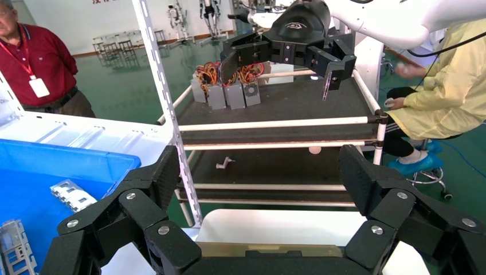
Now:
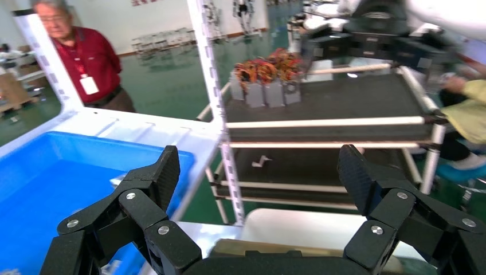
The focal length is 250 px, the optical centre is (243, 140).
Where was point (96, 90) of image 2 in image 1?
[47, 93]
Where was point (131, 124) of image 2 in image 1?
[79, 128]
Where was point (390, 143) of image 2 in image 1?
[341, 142]
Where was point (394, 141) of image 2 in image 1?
[345, 139]
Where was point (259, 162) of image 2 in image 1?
[223, 163]
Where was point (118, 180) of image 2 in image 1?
[60, 187]
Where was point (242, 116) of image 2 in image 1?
[203, 118]
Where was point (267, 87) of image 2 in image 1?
[227, 90]
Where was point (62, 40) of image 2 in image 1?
[5, 38]
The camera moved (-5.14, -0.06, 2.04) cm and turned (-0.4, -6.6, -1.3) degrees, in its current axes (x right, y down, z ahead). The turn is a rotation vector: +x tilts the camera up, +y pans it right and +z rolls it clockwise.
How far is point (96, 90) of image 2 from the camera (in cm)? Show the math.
In image 1: (47, 93)
Lens distortion: small
Corrected for the turn = (47, 93) rotated by (0.4, 6.6, 1.3) degrees = (91, 91)
Shift in x = 91 − 96 = -5 px, too small to triangulate
Depth by eye ≈ 197.4 cm
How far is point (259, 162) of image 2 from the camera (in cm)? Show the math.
In image 1: (223, 163)
Lens distortion: small
Corrected for the turn = (223, 163) rotated by (0.4, 6.6, 1.3) degrees = (251, 161)
Shift in x = 251 − 259 = -8 px, too small to triangulate
Depth by eye ≈ 165.0 cm
